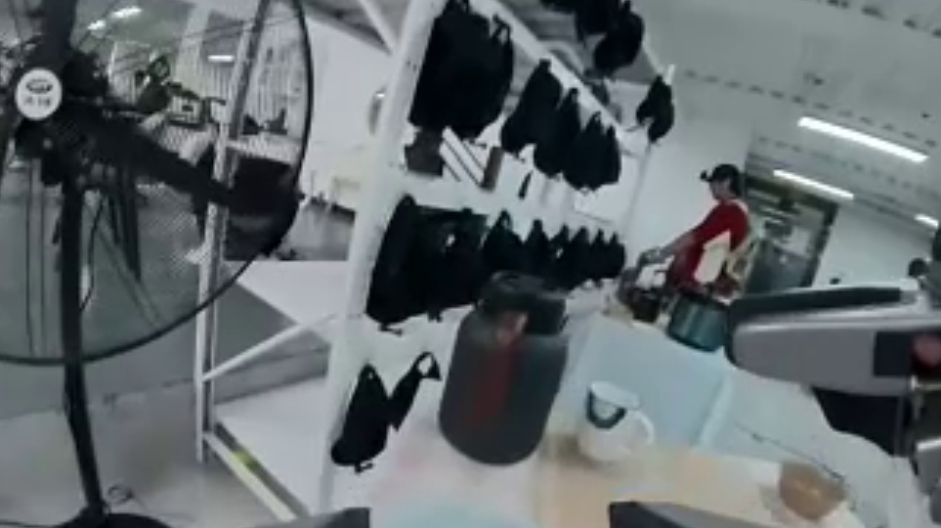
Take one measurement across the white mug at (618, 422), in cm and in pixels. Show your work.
Actual span ≈ 10.0 cm
Opposite edges: (578, 422), (652, 422)
Span in the image = 652 - 578 = 74 px
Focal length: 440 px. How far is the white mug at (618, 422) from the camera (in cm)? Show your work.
Depth = focal length * actual span / span in the image = 440 * 10.0 / 74 = 59.5 cm
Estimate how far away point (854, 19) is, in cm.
225.6
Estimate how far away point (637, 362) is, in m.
1.803
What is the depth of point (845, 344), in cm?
16.0
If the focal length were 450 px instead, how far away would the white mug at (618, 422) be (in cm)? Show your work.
Depth = focal length * actual span / span in the image = 450 * 10.0 / 74 = 60.8 cm
